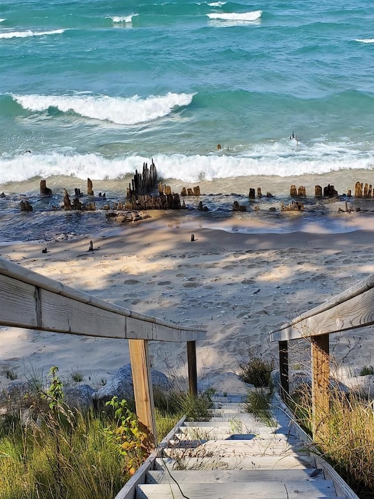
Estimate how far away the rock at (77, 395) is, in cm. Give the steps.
Opposite edges: (63, 390), (96, 390)
True span ~ 27.1 cm
Span in the image = 96 - 63 = 33 px
Focal length ~ 590 px
Depth = focal length * true span / span in the image = 590 * 27.1 / 33 = 484.5 cm
